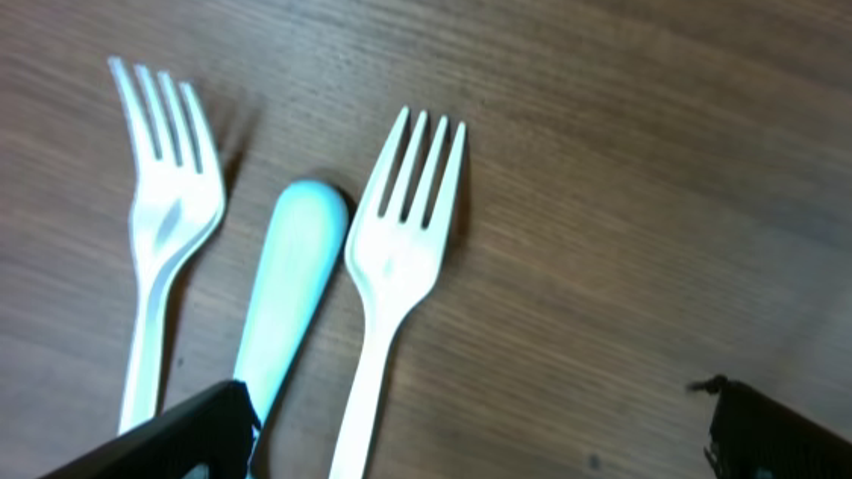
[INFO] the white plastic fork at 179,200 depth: 0.149 metres
